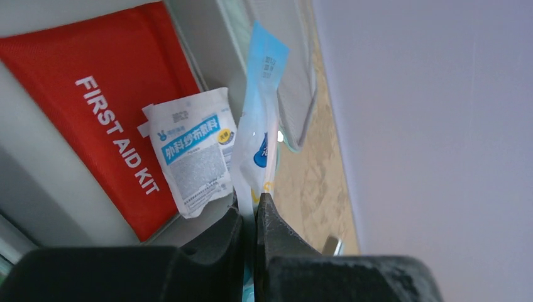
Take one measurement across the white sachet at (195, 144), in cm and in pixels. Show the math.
Real span ~ 10.7 cm
Opposite edges: (184, 97), (209, 201)
Span in the image = sqrt((209 - 184)**2 + (201 - 97)**2) = 107 px
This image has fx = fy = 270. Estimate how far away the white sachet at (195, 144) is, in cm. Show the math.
Depth = focal length * real span / span in the image = 270 * 10.7 / 107 = 27.0 cm
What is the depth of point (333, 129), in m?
0.569
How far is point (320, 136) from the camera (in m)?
0.533
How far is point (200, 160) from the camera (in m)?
0.272
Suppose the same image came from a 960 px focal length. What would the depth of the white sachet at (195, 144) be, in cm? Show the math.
Depth = focal length * real span / span in the image = 960 * 10.7 / 107 = 96.0 cm
